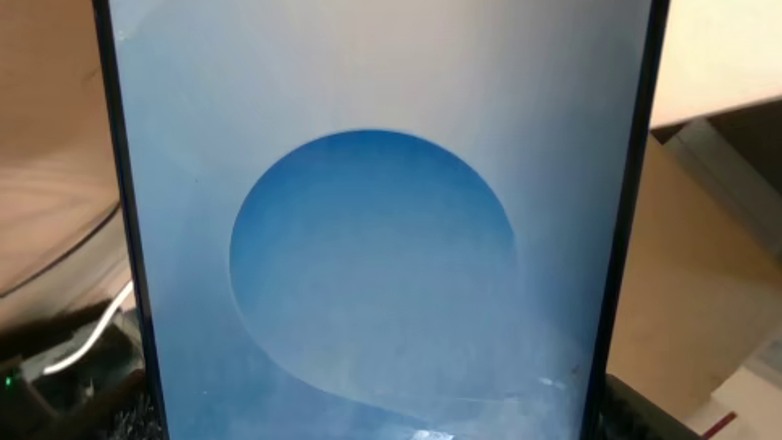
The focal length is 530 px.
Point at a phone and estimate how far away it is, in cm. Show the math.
Position in the image: (380, 80)
Opposite edges: (124, 214), (630, 216)
Apparent size = √((630 - 124)² + (216 - 214)²) = 506 px
Physical size ≈ 7.5 cm
Distance = focal length · physical size / apparent size = 530 · 7.5 / 506 = 7.9 cm
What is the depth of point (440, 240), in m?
0.08
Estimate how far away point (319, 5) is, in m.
0.07
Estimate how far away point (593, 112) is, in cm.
7.2
